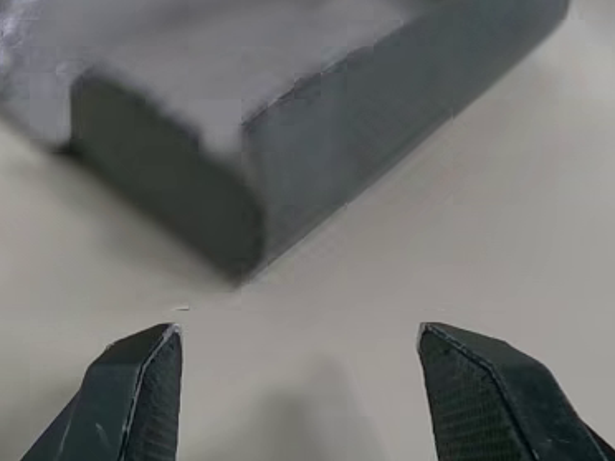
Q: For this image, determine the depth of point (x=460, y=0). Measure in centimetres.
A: roughly 17.6 cm
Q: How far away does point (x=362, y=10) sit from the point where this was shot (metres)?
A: roughly 0.237 m
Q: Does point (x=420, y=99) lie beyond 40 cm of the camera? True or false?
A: false
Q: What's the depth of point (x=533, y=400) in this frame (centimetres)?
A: roughly 7.4 cm
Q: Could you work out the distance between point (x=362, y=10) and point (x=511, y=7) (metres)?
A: roughly 0.061 m
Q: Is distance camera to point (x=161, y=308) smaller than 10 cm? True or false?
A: false
